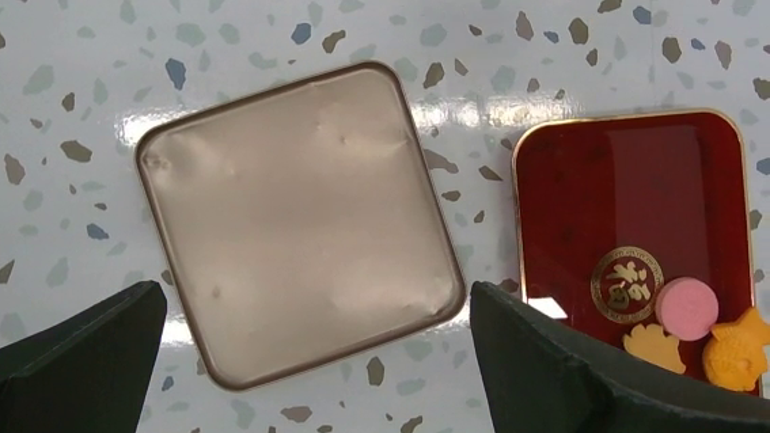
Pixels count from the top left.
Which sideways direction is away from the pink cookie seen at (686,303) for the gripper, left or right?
left

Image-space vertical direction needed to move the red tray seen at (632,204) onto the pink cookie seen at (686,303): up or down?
down

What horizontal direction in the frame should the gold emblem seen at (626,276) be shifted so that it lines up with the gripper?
left

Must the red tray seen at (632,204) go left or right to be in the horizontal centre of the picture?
left

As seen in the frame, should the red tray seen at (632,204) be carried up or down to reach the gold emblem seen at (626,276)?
down

